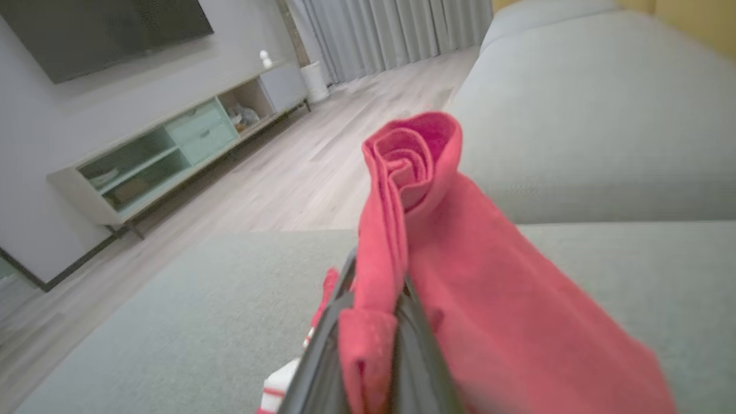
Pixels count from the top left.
distance camera pixel 650,227
Report lengths in feet.
Answer: 0.9 ft
In this picture, how far from the camera is pixel 457,20 in feet?
Answer: 9.9 ft
Can you tell if pixel 55,292 is more than 2 ft away from the camera? Yes or no?
Answer: yes
What's the depth to pixel 615,9 in feet?
Answer: 4.0 ft
How far away does pixel 543,229 sit from the point where this was shot in feet?
Answer: 1.0 ft
